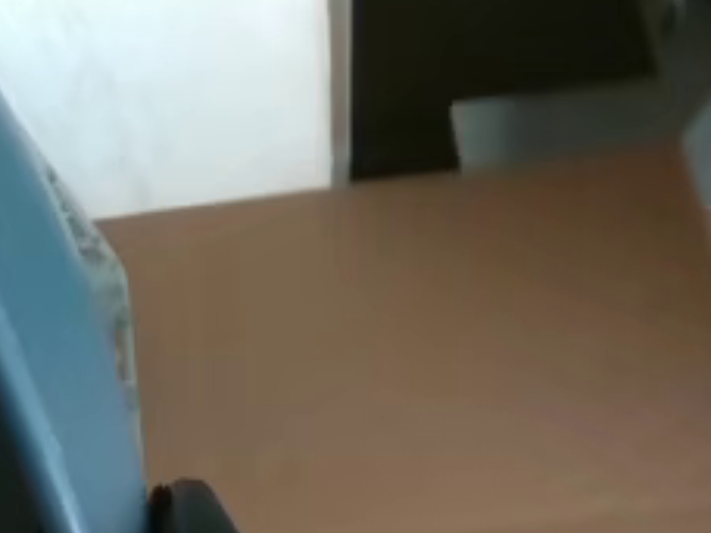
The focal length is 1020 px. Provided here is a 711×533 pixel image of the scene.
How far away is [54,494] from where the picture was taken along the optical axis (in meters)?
0.063

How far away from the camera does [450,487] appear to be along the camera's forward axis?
121.4cm

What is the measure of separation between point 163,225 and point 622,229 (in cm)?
55.1

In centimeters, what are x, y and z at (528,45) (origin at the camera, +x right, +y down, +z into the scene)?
(31.6, -42.1, 199.9)

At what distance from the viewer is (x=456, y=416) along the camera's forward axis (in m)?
1.235

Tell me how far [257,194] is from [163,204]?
0.387 ft

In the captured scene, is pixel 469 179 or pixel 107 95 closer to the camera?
pixel 107 95

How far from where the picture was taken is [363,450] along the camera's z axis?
4.002 feet

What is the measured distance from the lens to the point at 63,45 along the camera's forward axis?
825 millimetres

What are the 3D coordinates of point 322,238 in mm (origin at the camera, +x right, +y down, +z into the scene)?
(-45, -36, 1287)

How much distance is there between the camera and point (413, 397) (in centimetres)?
123.9

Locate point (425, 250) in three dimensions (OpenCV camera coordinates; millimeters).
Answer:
(79, -21, 1288)

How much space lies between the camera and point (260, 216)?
4.236 feet

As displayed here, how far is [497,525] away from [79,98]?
663mm

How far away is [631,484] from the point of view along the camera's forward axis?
1228mm

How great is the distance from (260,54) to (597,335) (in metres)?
0.567

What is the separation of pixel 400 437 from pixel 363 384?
72 millimetres

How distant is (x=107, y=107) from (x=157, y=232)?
34.3cm

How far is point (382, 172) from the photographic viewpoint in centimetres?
131.5
